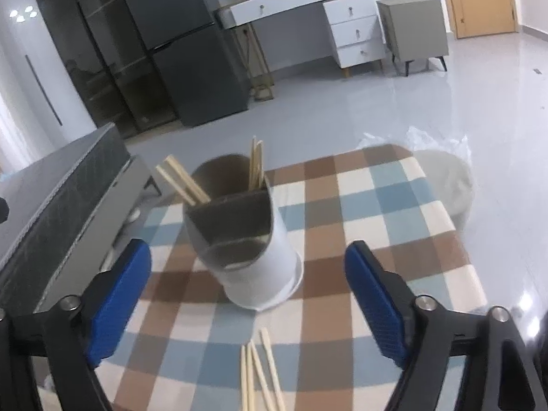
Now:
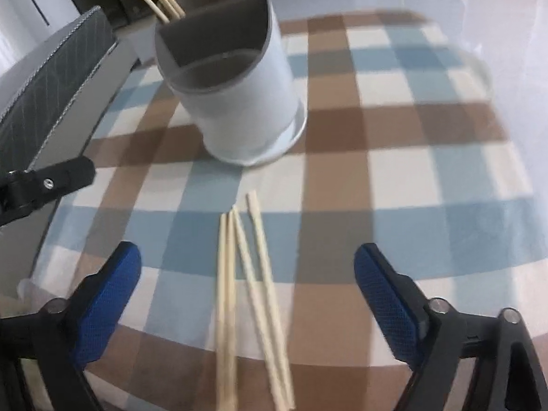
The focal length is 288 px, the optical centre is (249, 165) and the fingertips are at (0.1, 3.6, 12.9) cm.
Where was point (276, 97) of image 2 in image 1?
[280, 266]
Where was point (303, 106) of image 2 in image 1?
[301, 259]
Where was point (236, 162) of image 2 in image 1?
[250, 308]
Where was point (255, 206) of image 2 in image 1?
[266, 340]
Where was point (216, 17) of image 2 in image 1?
[232, 207]
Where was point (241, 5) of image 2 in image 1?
[249, 199]
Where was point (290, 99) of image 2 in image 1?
[290, 261]
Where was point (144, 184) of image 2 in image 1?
[177, 318]
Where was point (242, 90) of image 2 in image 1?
[255, 268]
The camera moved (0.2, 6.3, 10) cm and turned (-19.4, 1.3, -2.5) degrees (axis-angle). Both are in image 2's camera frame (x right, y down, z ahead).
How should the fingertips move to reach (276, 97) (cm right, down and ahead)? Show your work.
Same point in image 1: (280, 266)
Lens distortion: too large to triangulate
Depth: about 24.1 cm
Right of the camera = (x - centre x) * depth / focal length = (276 - 249) * 24.1 / 288 = 2.3 cm
Down from the camera = (y - centre y) * depth / focal length = (97 - 165) * 24.1 / 288 = -5.7 cm
Offset = (right, down, depth) - fingertips = (2.3, -5.7, 24.1) - (0.1, 3.6, 12.9) = (2.2, -9.3, 11.2) cm
Would the fingertips close on that exact spot? no
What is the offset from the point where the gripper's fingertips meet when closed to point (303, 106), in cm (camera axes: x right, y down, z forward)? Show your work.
Same point in image 1: (301, 259)
Lens distortion: too large to triangulate
Depth: about 29.8 cm
Right of the camera: about 5.8 cm
Down from the camera: about -6.3 cm
Offset = (right, down, depth) - fingertips = (5.8, -6.3, 29.8) - (0.1, 3.6, 12.9) = (5.7, -9.9, 16.9) cm
Would the fingertips close on that exact spot? no
